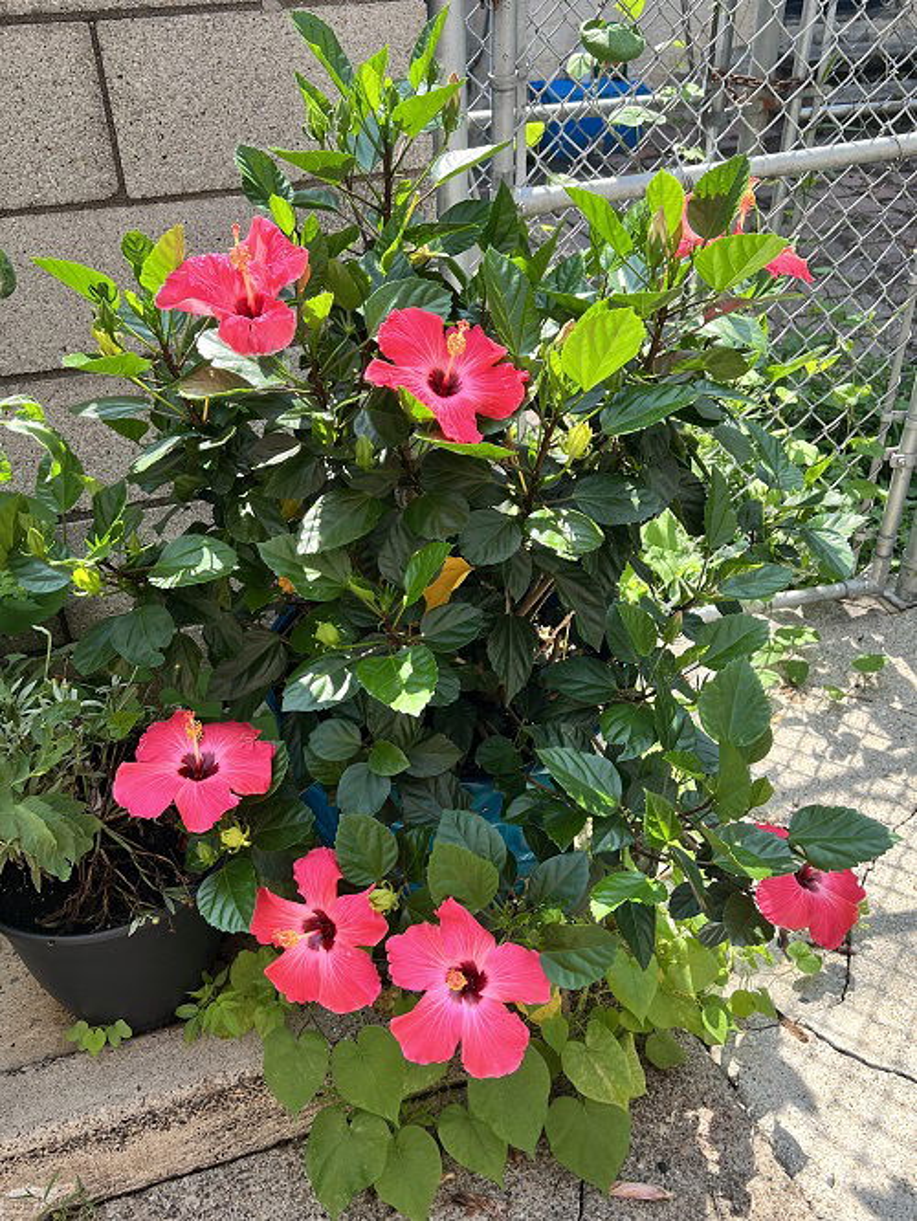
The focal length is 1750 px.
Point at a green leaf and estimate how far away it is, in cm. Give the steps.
Pixel: (510, 303)
Edges: (492, 246), (527, 352)
Span in pixels = sqrt((527 - 492)^2 + (352 - 246)^2) = 112 px
True span ≈ 9.2 cm
Depth = focal length * true span / span in pixels = 1750 * 9.2 / 112 = 143.7 cm
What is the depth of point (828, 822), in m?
1.442
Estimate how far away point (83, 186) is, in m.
1.772
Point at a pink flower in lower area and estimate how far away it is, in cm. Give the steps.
Pixel: (464, 992)
Edges: (426, 924), (507, 1073)
Span in pixels = sqrt((507 - 426)^2 + (1073 - 924)^2) = 170 px
True span ≈ 14.0 cm
Depth = focal length * true span / span in pixels = 1750 * 14.0 / 170 = 144.1 cm
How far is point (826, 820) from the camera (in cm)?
144.3
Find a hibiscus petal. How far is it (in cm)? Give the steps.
Pixel: (202, 286)
Edges: (156, 296), (243, 281)
Span in pixels = sqrt((243 - 156)^2 + (296 - 281)^2) = 88 px
True span ≈ 7.1 cm
Depth = focal length * true span / span in pixels = 1750 * 7.1 / 88 = 141.2 cm
